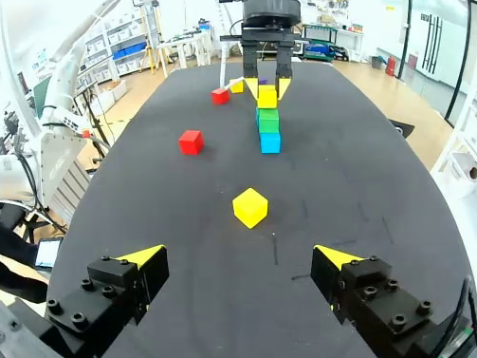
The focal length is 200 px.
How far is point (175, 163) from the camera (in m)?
0.328
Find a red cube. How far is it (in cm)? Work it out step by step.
Pixel: (191, 141)
Edges: (179, 142), (203, 142)
Apparent size = 203 - 179 = 24 px
Real size: about 4.1 cm
Distance from the camera = focal length * real size / apparent size = 200 * 4.1 / 24 = 34.2 cm
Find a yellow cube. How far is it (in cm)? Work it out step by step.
Pixel: (250, 206)
Edges: (239, 195), (262, 219)
Apparent size = sqrt((262 - 239)^2 + (219 - 195)^2) = 33 px
Real size: about 4.0 cm
Distance from the camera = focal length * real size / apparent size = 200 * 4.0 / 33 = 24.2 cm
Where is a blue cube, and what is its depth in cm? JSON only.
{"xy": [269, 140], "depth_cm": 31.5}
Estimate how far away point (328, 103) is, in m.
0.449
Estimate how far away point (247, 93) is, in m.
0.500
